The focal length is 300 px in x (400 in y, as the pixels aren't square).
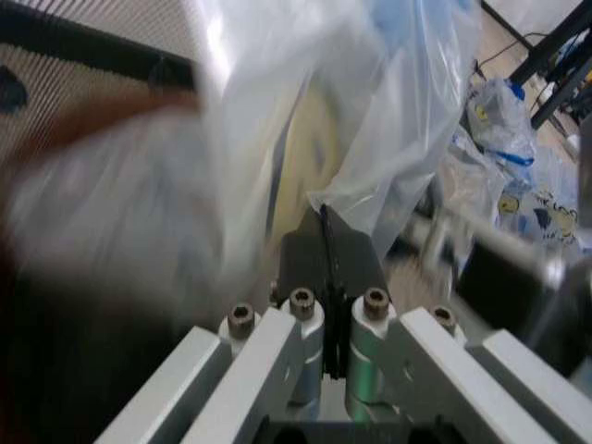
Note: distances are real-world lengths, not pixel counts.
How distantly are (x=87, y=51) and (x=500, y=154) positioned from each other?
112.7cm

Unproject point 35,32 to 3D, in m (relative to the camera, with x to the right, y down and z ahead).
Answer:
(-0.359, -0.200, 0.407)

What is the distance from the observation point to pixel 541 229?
0.86 metres

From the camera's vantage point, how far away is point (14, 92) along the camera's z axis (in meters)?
0.39

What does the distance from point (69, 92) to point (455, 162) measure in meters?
0.79

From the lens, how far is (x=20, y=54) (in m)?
0.41

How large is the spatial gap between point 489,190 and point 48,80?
0.87 meters

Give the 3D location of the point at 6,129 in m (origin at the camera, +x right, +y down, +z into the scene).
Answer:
(-0.359, -0.090, 0.367)

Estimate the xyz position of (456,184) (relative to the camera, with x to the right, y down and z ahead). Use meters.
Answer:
(0.395, -0.077, 0.738)

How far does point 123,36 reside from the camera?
449 mm

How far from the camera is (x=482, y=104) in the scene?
106.2 centimetres

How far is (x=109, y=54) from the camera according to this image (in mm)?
454

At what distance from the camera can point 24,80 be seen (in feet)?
1.31

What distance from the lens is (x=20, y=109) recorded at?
0.39 metres

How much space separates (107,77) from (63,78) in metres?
0.06

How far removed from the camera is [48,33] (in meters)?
0.41
